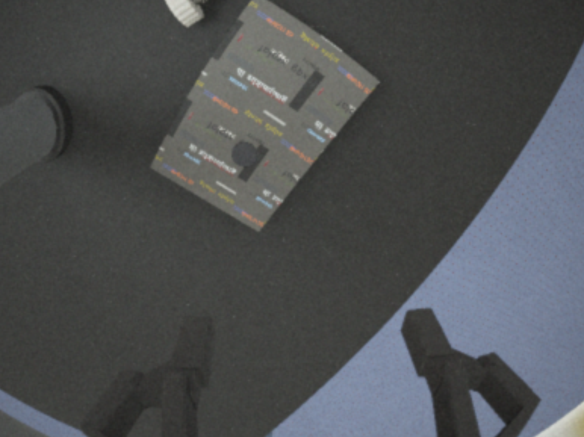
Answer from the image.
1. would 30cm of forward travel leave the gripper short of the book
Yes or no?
no
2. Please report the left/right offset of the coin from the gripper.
4.1cm to the left
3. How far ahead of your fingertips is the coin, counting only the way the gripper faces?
approximately 20.3cm
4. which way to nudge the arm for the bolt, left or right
left
